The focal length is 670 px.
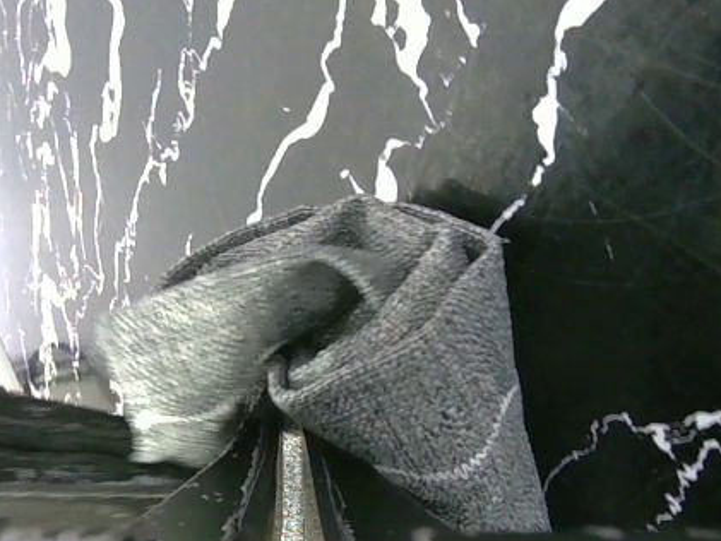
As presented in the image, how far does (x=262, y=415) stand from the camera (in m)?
0.111

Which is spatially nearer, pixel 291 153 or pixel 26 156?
pixel 291 153

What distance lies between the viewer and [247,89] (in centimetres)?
16.4

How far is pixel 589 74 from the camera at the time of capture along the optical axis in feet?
0.326

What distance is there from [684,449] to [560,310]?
0.026 m

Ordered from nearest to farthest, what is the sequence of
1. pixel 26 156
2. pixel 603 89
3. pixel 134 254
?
pixel 603 89 < pixel 134 254 < pixel 26 156

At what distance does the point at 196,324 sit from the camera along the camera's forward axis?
0.104 m

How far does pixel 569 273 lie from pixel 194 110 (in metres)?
0.120

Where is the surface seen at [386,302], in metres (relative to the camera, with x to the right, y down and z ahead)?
(0.004, 0.005, 0.103)

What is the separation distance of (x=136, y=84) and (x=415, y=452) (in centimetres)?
16.2

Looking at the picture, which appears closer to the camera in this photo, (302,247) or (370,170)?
(302,247)

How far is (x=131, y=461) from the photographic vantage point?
11.0cm

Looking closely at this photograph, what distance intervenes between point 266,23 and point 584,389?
0.340 ft

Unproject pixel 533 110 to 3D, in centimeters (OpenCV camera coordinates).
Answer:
(2.6, -2.4, 10.7)

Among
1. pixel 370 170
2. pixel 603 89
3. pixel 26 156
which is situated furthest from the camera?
pixel 26 156

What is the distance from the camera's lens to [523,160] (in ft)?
0.360

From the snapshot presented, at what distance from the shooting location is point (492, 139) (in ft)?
0.373

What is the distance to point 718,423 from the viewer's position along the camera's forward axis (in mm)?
94

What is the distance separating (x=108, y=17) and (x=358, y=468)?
18.2cm

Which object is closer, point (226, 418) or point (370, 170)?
point (226, 418)

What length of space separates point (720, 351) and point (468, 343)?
0.033 m

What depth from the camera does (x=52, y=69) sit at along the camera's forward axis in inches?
10.52

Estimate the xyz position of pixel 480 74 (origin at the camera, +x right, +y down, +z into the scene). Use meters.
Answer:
(0.019, -0.031, 0.113)
